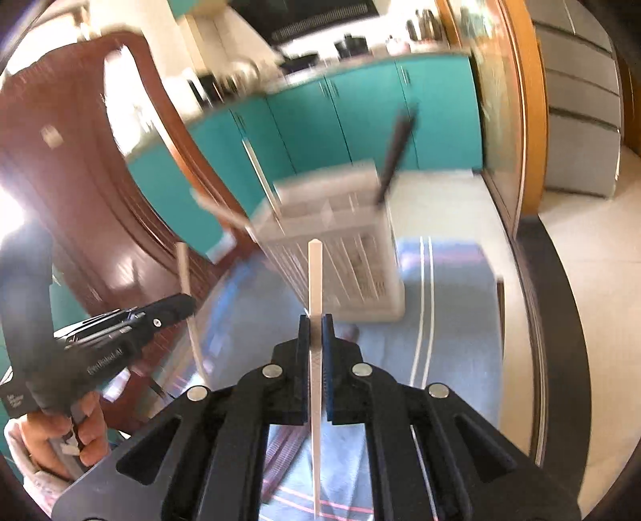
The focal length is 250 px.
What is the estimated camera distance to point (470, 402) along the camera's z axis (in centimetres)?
16.9

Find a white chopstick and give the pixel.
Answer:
(315, 277)

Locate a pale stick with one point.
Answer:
[218,211]

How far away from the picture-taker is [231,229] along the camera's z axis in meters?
0.386

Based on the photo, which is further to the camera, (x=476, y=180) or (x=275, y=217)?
(x=476, y=180)

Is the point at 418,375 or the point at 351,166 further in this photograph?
the point at 351,166

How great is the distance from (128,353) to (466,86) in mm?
1549

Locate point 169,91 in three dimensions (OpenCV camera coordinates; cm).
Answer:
(-69.9, -80.5, 81.3)

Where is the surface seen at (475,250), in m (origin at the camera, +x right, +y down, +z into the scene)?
(0.244, -0.015, 0.321)

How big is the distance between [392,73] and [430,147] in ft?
1.620

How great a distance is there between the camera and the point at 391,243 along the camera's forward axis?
0.739 feet

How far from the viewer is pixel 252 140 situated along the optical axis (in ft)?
4.122

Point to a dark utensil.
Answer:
(395, 156)

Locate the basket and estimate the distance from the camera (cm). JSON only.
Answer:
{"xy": [353, 261], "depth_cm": 23.5}

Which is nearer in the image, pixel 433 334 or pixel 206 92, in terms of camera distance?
pixel 433 334

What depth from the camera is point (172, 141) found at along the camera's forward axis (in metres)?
0.295

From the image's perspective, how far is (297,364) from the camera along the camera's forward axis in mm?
81

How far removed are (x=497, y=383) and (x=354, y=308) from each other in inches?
7.40

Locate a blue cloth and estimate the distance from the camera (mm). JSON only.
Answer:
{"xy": [461, 321], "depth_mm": 239}

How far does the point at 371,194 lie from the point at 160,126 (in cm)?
32.5

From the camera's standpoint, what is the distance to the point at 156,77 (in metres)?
0.250

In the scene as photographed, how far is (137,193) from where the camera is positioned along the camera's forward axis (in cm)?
26.1
